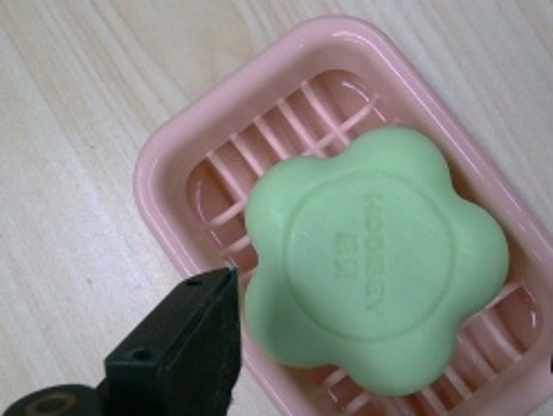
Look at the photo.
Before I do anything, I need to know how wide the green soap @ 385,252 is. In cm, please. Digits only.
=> 5.7
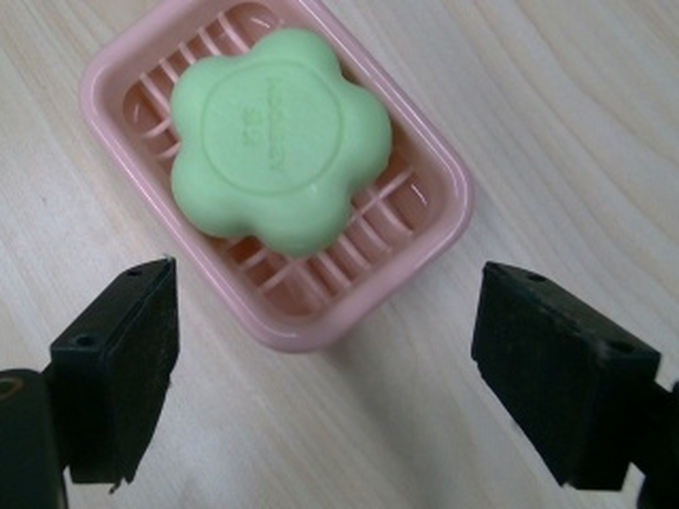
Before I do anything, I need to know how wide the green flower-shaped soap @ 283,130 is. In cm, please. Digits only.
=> 5.7
